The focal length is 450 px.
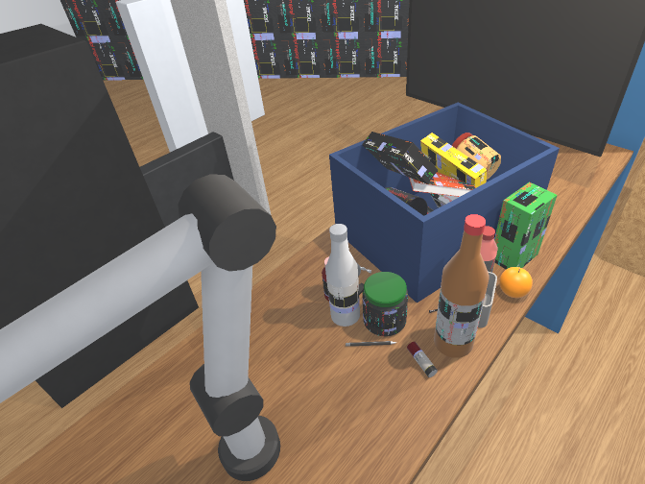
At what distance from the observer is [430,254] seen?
85.2 centimetres

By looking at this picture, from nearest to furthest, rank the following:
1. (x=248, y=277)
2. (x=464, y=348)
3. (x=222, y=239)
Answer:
(x=222, y=239) < (x=248, y=277) < (x=464, y=348)

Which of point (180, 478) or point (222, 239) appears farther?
point (180, 478)

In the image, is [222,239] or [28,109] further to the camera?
[28,109]

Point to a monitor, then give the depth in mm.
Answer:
(530,61), 1026 mm

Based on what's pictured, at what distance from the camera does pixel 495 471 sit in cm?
149.6

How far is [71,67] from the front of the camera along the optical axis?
138.9cm

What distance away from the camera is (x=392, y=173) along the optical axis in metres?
1.104

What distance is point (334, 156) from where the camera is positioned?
38.16 inches

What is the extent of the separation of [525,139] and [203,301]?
2.661 feet

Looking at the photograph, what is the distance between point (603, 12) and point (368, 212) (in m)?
0.635

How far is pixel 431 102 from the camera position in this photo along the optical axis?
1.294 metres

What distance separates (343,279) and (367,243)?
215mm

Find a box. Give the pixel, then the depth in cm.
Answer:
(452,161), 96.7 cm

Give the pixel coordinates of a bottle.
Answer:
[462, 293]

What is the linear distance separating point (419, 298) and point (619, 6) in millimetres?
712

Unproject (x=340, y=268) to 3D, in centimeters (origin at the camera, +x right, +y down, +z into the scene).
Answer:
(3.4, 4.7, 80.0)

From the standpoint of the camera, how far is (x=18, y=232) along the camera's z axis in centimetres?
147.7

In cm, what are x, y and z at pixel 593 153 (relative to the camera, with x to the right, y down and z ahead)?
(65.9, -21.6, 102.7)

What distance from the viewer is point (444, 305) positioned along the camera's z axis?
0.748 metres

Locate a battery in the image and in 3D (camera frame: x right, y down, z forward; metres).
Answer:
(421, 359), at (0.183, 0.214, 0.801)
